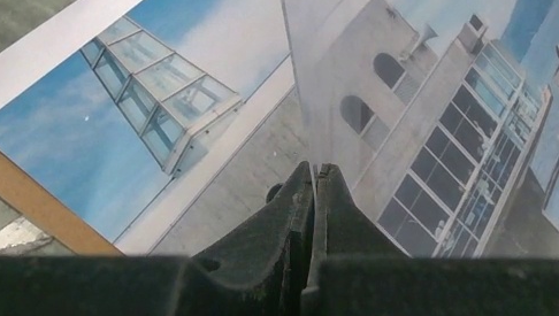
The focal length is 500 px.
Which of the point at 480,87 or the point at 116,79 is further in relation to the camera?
the point at 480,87

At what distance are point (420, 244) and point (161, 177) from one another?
13.0cm

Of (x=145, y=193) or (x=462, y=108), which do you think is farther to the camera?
(x=462, y=108)

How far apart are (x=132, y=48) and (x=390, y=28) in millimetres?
139

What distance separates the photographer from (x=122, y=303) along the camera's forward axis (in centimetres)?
3.4

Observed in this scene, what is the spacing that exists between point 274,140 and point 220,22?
60 mm

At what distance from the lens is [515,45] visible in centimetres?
31.3

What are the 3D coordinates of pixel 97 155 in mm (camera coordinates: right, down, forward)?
(-69, -1, 200)

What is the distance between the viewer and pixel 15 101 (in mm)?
193

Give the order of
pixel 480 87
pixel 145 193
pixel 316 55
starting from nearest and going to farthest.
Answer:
pixel 145 193 < pixel 316 55 < pixel 480 87

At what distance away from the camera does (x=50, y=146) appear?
19.4 cm

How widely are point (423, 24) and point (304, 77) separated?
9.2 centimetres

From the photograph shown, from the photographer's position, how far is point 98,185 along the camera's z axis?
0.652 feet

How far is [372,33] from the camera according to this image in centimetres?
26.4

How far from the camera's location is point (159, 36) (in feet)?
0.714

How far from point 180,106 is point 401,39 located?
0.132m

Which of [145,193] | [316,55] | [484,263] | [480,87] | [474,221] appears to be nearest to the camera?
[484,263]

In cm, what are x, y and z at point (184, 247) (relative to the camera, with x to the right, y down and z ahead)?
(-3.7, 3.5, 20.7)

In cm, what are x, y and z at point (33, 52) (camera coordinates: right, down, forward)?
(-9.3, -4.1, 19.8)

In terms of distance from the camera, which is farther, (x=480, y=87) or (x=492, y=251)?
(x=480, y=87)

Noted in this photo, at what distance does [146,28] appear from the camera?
21.6 cm

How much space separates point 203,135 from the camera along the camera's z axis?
8.56 inches

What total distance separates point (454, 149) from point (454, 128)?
0.043 ft
